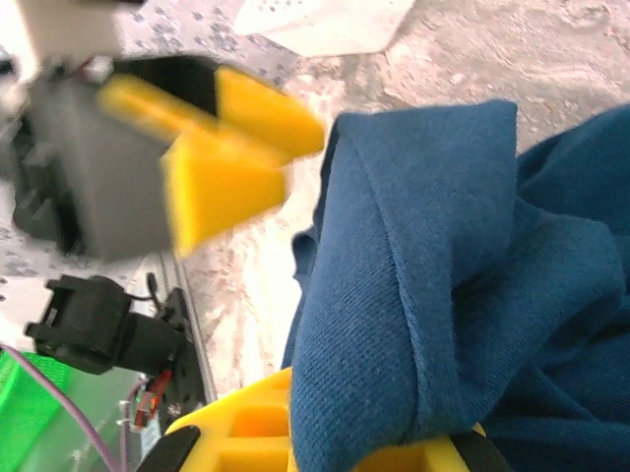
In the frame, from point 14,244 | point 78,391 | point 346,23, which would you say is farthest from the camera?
point 78,391

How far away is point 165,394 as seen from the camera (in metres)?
0.43

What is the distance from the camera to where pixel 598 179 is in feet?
0.58

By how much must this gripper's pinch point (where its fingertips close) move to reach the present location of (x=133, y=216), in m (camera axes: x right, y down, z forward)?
(-0.056, -0.041, 0.022)

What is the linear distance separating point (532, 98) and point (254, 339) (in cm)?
30.1

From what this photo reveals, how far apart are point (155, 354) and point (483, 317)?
1.376 ft

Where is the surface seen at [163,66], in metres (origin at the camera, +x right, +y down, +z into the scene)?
(-0.070, -0.078, 0.174)

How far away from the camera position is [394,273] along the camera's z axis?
0.208 feet

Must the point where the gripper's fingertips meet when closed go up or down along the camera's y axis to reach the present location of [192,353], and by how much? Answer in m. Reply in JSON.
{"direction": "down", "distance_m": 0.096}

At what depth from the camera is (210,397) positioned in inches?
14.79

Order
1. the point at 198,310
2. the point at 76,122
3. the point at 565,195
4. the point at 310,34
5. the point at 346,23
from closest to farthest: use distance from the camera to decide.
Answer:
the point at 76,122 → the point at 565,195 → the point at 346,23 → the point at 310,34 → the point at 198,310

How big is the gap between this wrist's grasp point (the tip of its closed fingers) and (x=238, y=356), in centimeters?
30.1

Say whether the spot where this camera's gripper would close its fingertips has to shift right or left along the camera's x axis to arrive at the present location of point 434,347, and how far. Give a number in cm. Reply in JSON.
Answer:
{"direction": "right", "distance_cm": 1.7}

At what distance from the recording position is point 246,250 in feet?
1.48

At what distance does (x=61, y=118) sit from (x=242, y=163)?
0.05 metres

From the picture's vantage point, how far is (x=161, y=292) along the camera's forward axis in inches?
22.80

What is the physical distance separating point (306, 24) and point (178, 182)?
1.133 ft

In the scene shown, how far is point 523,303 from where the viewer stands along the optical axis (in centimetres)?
8.6

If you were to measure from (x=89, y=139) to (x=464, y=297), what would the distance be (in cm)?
10.7

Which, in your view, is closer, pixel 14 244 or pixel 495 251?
pixel 495 251

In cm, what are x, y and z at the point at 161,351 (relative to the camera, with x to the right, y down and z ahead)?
(-17.3, 12.9, 42.9)

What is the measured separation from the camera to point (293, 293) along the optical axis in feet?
1.15

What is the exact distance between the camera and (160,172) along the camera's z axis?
10.7cm

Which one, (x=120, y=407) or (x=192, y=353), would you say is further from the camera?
(x=120, y=407)

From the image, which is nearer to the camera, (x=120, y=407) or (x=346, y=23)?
(x=346, y=23)

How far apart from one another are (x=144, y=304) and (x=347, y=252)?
59.2 cm

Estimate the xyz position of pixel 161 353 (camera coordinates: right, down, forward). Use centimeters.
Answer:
(-17.3, 13.2, 43.0)
